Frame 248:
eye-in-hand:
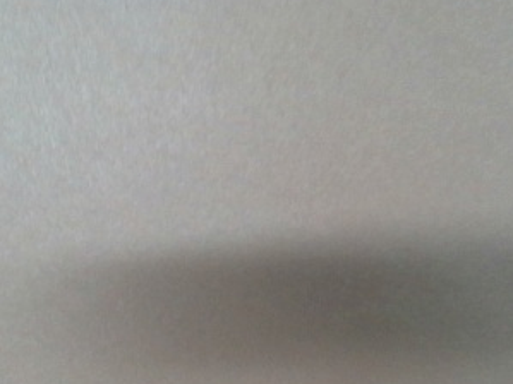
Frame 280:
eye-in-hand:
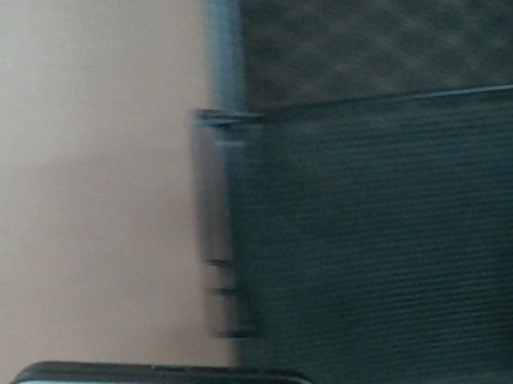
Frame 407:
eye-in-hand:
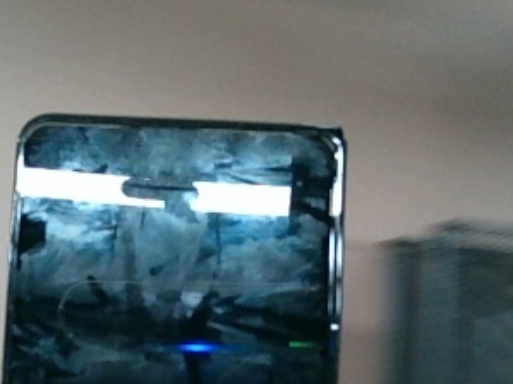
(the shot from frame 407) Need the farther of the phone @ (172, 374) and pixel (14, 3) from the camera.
pixel (14, 3)
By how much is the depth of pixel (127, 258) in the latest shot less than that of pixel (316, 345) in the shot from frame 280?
27.5 cm
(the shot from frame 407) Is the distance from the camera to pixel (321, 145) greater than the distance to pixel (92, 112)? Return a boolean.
false
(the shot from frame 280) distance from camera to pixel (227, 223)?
26.1 cm
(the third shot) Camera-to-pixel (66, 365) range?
13.4 cm
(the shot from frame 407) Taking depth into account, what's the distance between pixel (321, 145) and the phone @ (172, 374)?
5.8 cm
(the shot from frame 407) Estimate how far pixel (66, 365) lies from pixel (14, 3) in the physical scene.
32.3 cm
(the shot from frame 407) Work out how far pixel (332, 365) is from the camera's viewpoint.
13.8 cm
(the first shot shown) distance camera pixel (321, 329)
16.5 cm
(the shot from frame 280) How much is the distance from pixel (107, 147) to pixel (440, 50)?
20.1 cm
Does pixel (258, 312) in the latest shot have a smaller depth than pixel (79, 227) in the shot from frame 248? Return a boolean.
true
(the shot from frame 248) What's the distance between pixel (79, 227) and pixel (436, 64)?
9.5 cm
